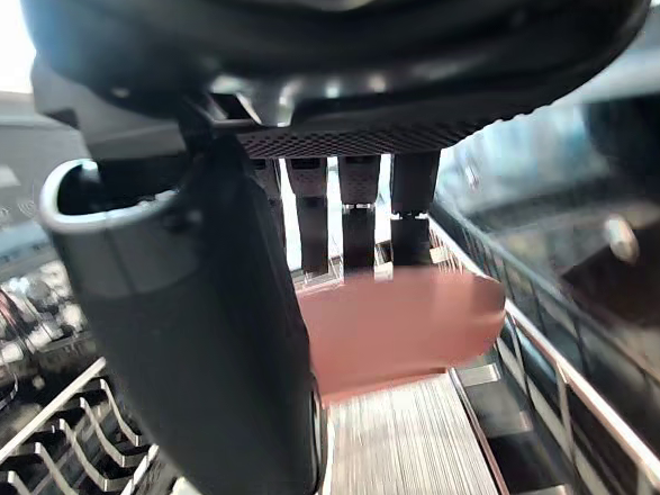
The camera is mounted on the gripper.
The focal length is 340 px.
**Let me know the depth of pixel (379, 149).**
9.0 centimetres

**Please report the distance between the lens and pixel (362, 10).**
4.2 centimetres

**Say which is more distant from the camera: pixel (207, 371) or pixel (444, 347).**
pixel (444, 347)

**What's the straight distance from pixel (200, 462) over to pixel (379, 149)?**
8.1 centimetres

**what depth is pixel (247, 162) at**
6.2 centimetres

